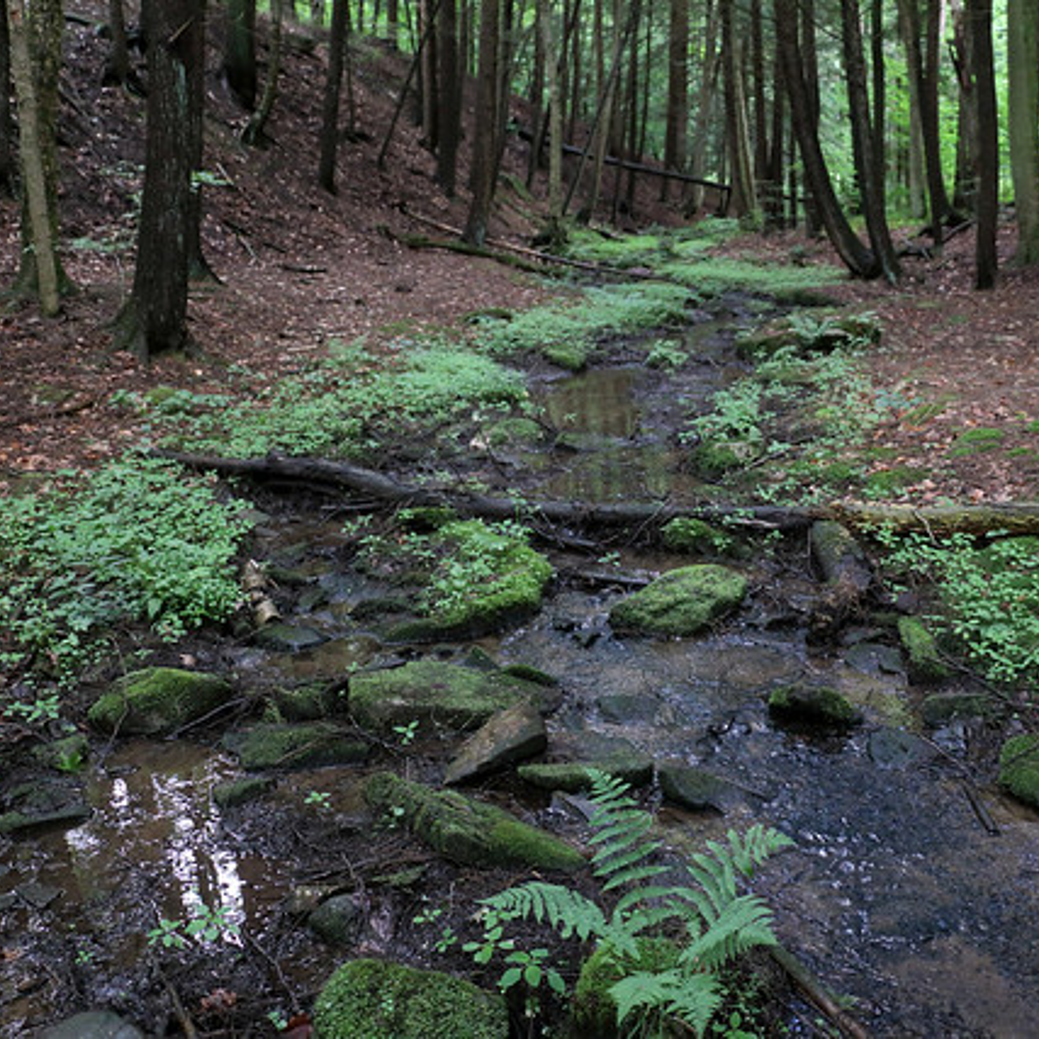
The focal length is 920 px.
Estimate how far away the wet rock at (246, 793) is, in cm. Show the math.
Edge pixels: (212, 796), (274, 782)
Real size ≈ 30.1 cm
Size in the image = √((274 − 212)² + (796 − 782)²) = 64 px
Depth = focal length × real size / size in the image = 920 × 30.1 / 64 = 432.7 cm
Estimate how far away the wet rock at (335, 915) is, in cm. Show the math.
Edge pixels: (306, 918), (362, 918)
Real size ≈ 21.2 cm
Size in the image = 362 − 306 = 56 px
Depth = focal length × real size / size in the image = 920 × 21.2 / 56 = 348.3 cm
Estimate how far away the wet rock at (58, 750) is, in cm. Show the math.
Edge pixels: (35, 752), (89, 752)
Real size ≈ 26.4 cm
Size in the image = 89 − 35 = 54 px
Depth = focal length × real size / size in the image = 920 × 26.4 / 54 = 449.8 cm
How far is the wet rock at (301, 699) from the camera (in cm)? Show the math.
Edge pixels: (271, 703), (339, 696)
Real size ≈ 38.0 cm
Size in the image = √((339 − 271)² + (703 − 696)²) = 68 px
Depth = focal length × real size / size in the image = 920 × 38.0 / 68 = 514.1 cm
